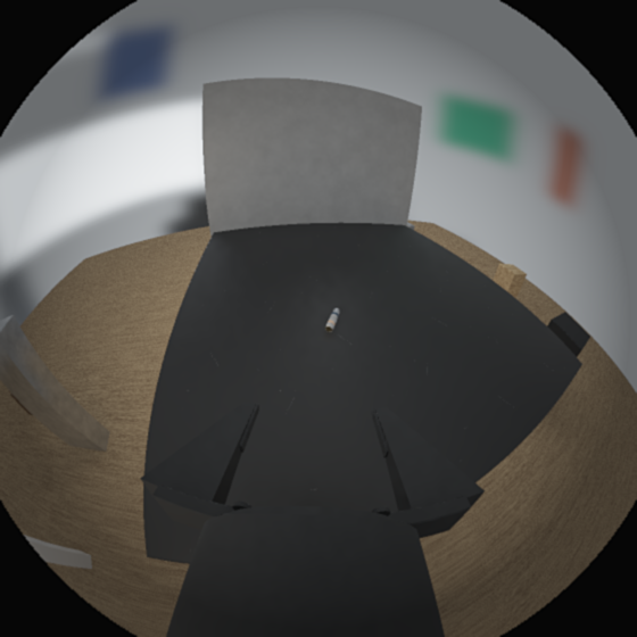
- What is the projected distance from the fingertips to the battery along the approach direction (mm)? Just the number.
= 205
- Could you tell me how far to the left or right the battery is from the fingers (mm)? Just the number. Positive means right.
= +19
- to point at the spot at x=407, y=419 how must the gripper move in left right and up down
I need it in mm. Just the number. Count right and down as positive.
= (+93, +77)
- Would a 300 mm advance of the TCP along its approach vector fall short of the spot at x=217, y=366? Return a boolean.
= false
- Looking at the image, does the spot at x=217, y=366 sit to the right of the end effector? Return a boolean.
= false
